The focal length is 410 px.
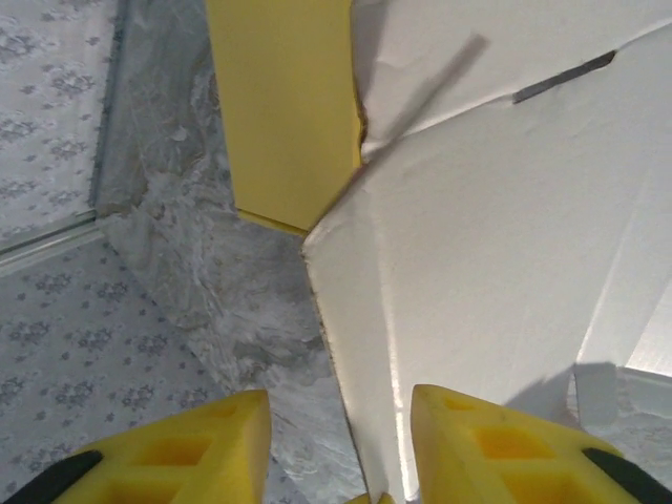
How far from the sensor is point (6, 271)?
24.91 inches

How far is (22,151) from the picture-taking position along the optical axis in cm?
50.5

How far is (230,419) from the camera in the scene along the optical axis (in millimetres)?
76

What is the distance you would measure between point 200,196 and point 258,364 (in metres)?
0.240

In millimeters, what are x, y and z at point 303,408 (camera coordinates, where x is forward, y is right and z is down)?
(540, -44, 207)

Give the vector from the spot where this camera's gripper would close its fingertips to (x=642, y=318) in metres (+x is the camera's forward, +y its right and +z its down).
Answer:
(0.149, 0.181, 0.004)

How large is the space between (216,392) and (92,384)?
0.626ft

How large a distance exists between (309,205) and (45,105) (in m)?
0.371

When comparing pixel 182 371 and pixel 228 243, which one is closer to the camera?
pixel 228 243

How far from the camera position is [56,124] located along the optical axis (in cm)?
50.4

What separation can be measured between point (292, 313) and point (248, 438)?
392mm

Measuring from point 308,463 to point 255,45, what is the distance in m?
0.555

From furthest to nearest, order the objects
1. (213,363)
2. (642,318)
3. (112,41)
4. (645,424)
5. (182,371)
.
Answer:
1. (182,371)
2. (213,363)
3. (112,41)
4. (645,424)
5. (642,318)

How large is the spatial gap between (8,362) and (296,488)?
47.5 cm

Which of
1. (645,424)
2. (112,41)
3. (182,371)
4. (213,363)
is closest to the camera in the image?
(645,424)

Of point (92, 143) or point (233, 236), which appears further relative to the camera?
point (92, 143)

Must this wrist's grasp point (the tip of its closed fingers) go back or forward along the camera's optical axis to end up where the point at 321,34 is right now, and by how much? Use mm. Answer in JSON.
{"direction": "forward", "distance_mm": 163}

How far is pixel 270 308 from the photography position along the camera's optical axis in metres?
0.485

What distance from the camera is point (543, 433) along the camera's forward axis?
0.068 m

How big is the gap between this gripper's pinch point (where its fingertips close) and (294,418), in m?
0.514

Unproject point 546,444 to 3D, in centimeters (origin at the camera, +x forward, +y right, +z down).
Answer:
(6.5, 3.3, 3.1)

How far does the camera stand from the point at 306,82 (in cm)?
27.8

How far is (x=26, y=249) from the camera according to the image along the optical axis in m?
0.645

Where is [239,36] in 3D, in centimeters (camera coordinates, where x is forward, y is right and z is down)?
(29.4, -7.0, -15.6)

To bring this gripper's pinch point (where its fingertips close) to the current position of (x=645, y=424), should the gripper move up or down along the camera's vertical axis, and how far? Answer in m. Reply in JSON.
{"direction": "down", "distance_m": 0.082}

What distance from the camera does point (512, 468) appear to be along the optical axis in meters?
0.059

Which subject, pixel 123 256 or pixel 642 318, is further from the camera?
pixel 123 256
